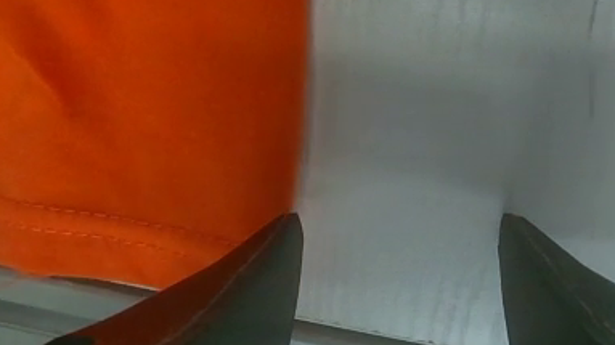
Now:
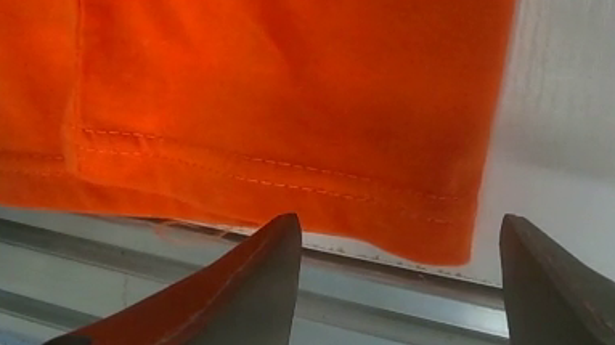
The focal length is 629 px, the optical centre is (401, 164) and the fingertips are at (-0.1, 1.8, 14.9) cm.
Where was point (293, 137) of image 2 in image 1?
[74, 181]
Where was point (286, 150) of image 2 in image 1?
[68, 194]
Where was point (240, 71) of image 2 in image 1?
[9, 107]
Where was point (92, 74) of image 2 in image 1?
out of view
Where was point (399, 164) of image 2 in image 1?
[191, 210]
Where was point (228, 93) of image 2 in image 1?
[0, 131]
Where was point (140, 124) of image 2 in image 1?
out of view
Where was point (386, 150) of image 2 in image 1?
[176, 195]
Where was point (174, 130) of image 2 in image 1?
out of view
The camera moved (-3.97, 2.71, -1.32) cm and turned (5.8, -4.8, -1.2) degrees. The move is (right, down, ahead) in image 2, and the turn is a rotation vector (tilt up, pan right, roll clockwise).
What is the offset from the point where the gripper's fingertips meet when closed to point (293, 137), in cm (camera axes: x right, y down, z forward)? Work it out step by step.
Match in image 1: (74, 181)
Lens distortion: small
Without the rotation = (74, 181) rotated by (-5.8, 4.8, 1.2) degrees = (135, 237)
Shift in x = 135 − 293 = -158 px
Pixels from centre = 135 − 401 = -266 px
Depth = (focal length × move right − pixels from centre × move ahead) ÷ shift = (629 × (-3.97) − (-266) × (-1.32)) ÷ (-158) = (-2497.13 − 351.12) ÷ (-158) = -2848.25 ÷ (-158) = 18.0 cm
Right of the camera = (x − centre x) × depth ÷ focal length = (293 − 401) × 18.0 ÷ 629 = -3.1 cm
Down from the camera = (y − centre y) × depth ÷ focal length = (137 − 164) × 18.0 ÷ 629 = -0.8 cm
Offset = (right, down, depth) − fingertips = (-3.1, -0.8, 18.0) − (-0.1, 1.8, 14.9) = (-3.0, -2.6, 3.1) cm
Between the fingers? no
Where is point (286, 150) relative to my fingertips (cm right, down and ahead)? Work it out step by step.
Match in image 1: (68, 194)
Lens distortion: small
Without the rotation = (68, 194) rotated by (-5.8, 4.8, 1.2) degrees = (129, 250)
Shift in x = 129 − 286 = -157 px
Pixels from centre = 129 − 401 = -272 px
Depth = (focal length × move right − pixels from centre × move ahead) ÷ shift = (629 × (-3.97) − (-272) × (-1.32)) ÷ (-157) = (-2497.13 − 359.04) ÷ (-157) = -2856.17 ÷ (-157) = 18.2 cm
Right of the camera = (x − centre x) × depth ÷ focal length = (286 − 401) × 18.2 ÷ 629 = -3.3 cm
Down from the camera = (y − centre y) × depth ÷ focal length = (150 − 164) × 18.2 ÷ 629 = -0.4 cm
Offset = (right, down, depth) − fingertips = (-3.3, -0.4, 18.2) − (-0.1, 1.8, 14.9) = (-3.2, -2.2, 3.3) cm
Between the fingers? no
